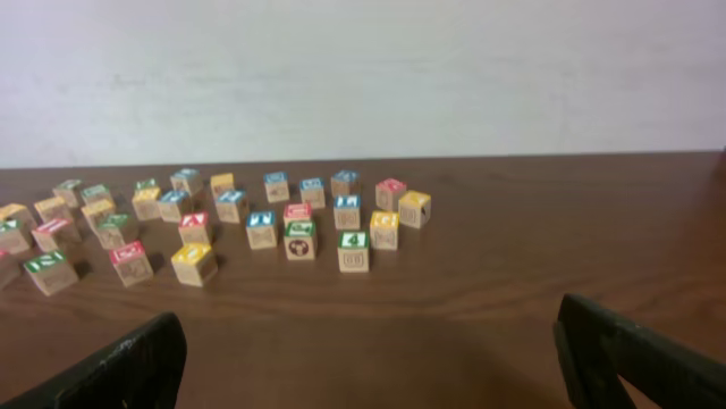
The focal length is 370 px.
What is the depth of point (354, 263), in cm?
37.5
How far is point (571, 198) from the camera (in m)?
0.49
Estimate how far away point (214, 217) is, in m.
0.48
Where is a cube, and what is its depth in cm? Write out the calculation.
Pixel: (129, 260)
Opposite edges: (124, 245), (138, 282)
Size in pixels = √((138 − 124)² + (282 − 245)²) = 40 px
True size ≈ 4.1 cm
Depth = focal length × true size / size in pixels = 370 × 4.1 / 40 = 37.9 cm
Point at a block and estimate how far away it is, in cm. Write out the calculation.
Pixel: (193, 260)
Opposite edges: (188, 245), (202, 285)
Size in pixels = √((202 − 188)² + (285 − 245)²) = 42 px
True size ≈ 4.4 cm
Depth = focal length × true size / size in pixels = 370 × 4.4 / 42 = 38.8 cm
